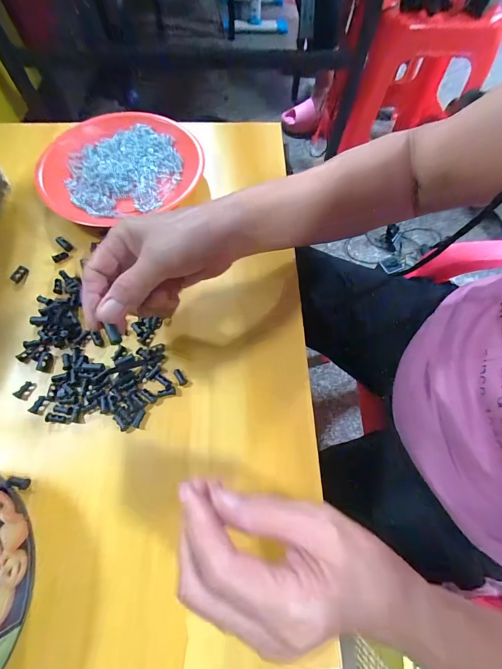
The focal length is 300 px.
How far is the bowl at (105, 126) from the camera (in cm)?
38.1
